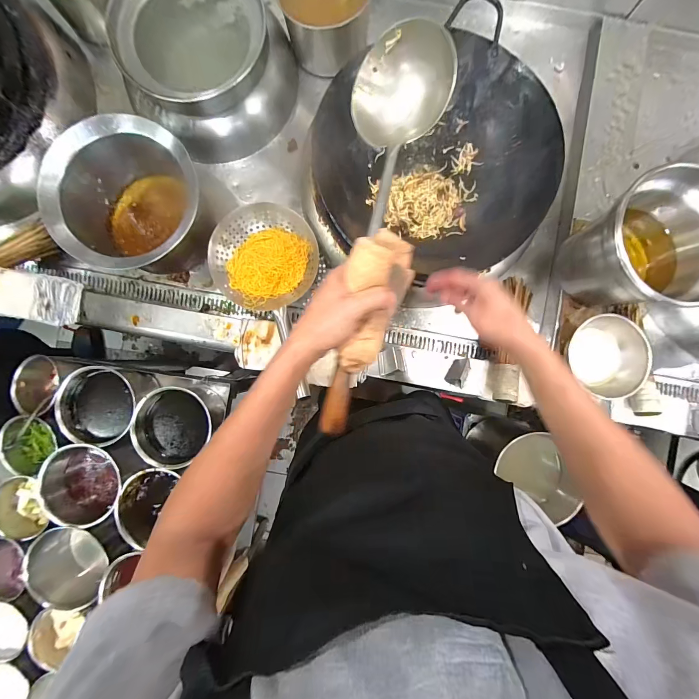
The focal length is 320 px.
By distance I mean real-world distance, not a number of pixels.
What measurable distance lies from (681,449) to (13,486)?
1.966 meters

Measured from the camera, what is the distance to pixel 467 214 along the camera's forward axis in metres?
0.659

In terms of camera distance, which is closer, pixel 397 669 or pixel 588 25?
pixel 397 669

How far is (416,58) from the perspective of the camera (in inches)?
15.93

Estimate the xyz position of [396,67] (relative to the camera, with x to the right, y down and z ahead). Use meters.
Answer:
(0.061, -0.366, 0.418)

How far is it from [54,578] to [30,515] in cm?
13.9

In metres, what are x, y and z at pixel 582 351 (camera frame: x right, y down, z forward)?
(0.468, 0.005, 0.649)

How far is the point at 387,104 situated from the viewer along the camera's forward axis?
1.430 ft

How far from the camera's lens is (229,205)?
758mm

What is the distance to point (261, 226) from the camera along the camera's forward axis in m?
0.727

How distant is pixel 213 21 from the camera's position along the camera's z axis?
68.6 cm

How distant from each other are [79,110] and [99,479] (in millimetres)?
844

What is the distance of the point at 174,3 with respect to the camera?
2.141ft

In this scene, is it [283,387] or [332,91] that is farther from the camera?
[332,91]

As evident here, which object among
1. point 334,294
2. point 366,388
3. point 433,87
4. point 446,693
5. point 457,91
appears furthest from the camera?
point 366,388

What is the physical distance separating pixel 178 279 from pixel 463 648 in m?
0.820

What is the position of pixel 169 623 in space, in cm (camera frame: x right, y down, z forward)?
(-12.5, 19.0, 22.4)

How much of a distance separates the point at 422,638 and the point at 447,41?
0.561 m

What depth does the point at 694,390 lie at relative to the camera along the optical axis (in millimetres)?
781

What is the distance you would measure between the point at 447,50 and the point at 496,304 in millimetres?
308

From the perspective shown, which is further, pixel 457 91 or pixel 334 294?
pixel 457 91

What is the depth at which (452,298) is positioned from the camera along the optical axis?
1.467ft

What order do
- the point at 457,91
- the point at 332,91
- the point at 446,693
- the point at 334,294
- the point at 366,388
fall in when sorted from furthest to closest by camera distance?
the point at 366,388
the point at 457,91
the point at 332,91
the point at 334,294
the point at 446,693
